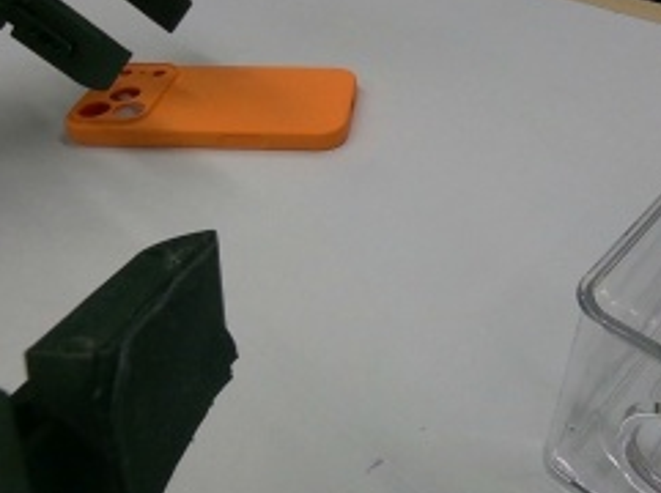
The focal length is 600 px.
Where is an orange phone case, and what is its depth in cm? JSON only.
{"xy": [171, 105], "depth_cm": 32.9}
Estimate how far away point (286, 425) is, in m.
0.193
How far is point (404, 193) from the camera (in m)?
0.284
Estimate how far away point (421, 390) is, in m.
0.203
